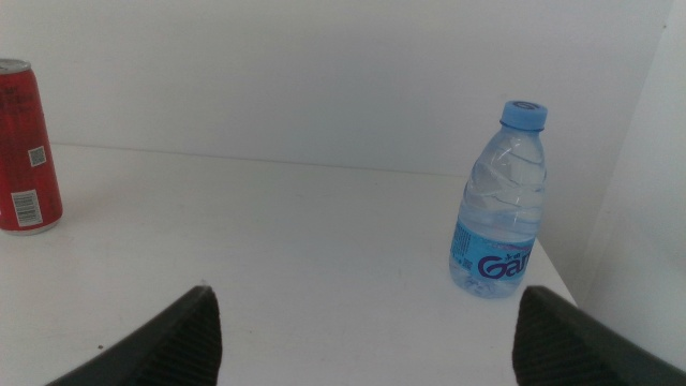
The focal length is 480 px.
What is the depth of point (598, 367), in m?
0.084
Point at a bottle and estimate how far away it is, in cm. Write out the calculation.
Pixel: (501, 207)
Edge pixels: (464, 190), (542, 207)
Size in pixels = √((542 - 464)² + (207 - 190)²) = 80 px
Real size ≈ 6.2 cm
Distance = focal length × real size / size in pixels = 480 × 6.2 / 80 = 37.2 cm
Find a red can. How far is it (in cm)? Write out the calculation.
Pixel: (29, 191)
Edge pixels: (31, 70), (31, 234)
Size in pixels = 234 - 70 = 164 px
Real size ≈ 14.8 cm
Distance = focal length × real size / size in pixels = 480 × 14.8 / 164 = 43.3 cm
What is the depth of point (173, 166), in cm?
60.6
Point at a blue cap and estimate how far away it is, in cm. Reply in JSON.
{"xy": [525, 114], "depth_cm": 34.2}
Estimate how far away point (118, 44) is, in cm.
57.5
